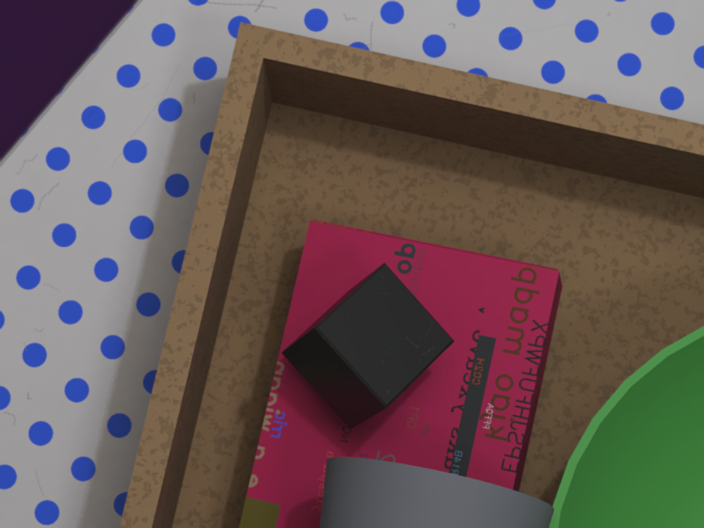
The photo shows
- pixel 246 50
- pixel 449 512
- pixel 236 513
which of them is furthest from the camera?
pixel 236 513

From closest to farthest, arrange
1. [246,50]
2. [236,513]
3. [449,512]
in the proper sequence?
[449,512]
[246,50]
[236,513]

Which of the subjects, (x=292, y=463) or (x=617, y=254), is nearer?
(x=292, y=463)

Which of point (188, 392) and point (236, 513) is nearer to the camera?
point (188, 392)

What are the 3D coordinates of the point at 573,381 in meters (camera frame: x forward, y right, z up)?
(0.664, 0.084, -0.044)

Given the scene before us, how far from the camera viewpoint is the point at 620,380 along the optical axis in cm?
66.4

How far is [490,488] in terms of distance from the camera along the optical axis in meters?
0.539

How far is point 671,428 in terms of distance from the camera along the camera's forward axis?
0.620 metres

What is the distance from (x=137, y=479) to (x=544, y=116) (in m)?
0.185

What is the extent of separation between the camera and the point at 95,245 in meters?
0.673

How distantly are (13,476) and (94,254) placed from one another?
89mm

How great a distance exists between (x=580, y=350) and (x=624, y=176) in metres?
0.068

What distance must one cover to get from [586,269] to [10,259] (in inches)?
8.64

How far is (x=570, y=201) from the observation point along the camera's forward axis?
672 mm

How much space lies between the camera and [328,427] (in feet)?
2.036

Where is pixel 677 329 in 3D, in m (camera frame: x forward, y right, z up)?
(0.666, 0.123, -0.025)

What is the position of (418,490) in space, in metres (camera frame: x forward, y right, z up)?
(0.538, 0.020, -0.069)

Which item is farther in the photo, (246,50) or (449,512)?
(246,50)

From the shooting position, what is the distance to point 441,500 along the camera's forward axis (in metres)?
0.537

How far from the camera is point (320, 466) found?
61.9cm

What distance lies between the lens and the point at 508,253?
67.0 centimetres

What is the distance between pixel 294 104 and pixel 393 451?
0.143 metres
